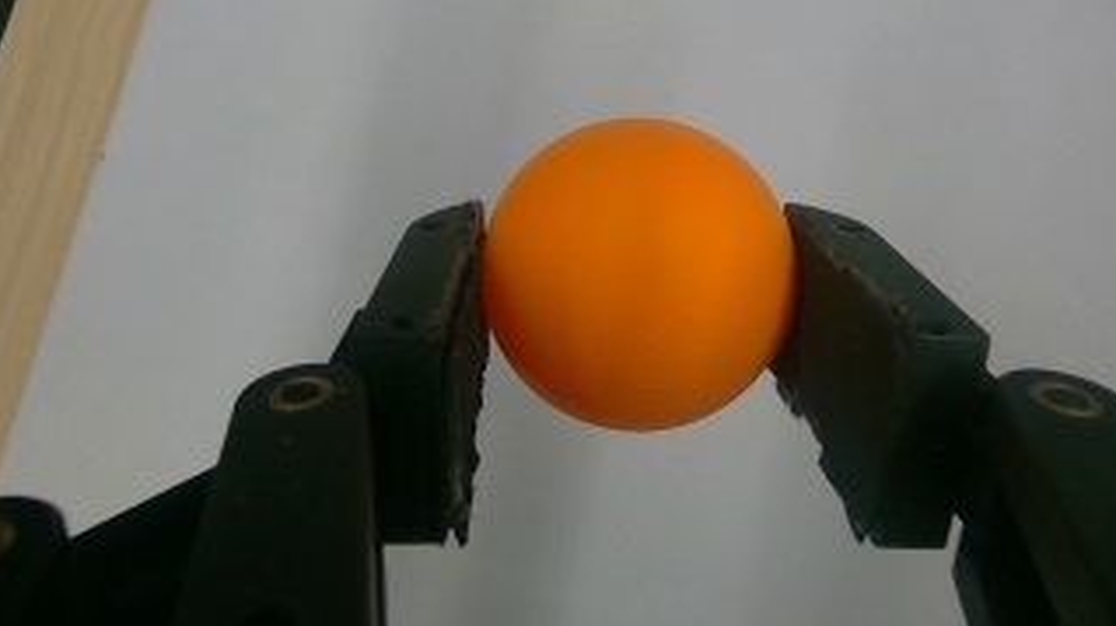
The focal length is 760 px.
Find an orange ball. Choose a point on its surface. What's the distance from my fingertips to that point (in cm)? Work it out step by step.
Where the fingertips would meet: pixel (631, 267), depth ≈ 11.4 cm
Orange ball: pixel (634, 243), depth ≈ 7.8 cm
Forward = object depth - fingertip depth = 7.8 - 11.4 = -3.6 cm
Right of the fingertips ≈ -0.3 cm
Down from the fingertips ≈ -0.5 cm
Straight-line distance = √(forward² + right² + down²) = √((-3.6)² + (-0.3)² + (-0.5)²) = 3.6 cm
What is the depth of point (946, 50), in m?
0.243
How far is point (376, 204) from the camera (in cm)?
27.5
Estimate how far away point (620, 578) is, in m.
0.232
